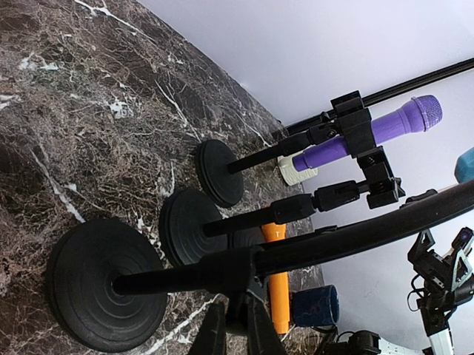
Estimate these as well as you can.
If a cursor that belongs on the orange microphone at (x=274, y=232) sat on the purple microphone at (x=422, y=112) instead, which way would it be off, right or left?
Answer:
right
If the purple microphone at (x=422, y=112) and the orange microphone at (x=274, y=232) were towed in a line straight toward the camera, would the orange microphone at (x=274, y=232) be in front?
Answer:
no
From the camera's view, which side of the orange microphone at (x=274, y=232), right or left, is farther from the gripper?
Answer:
right
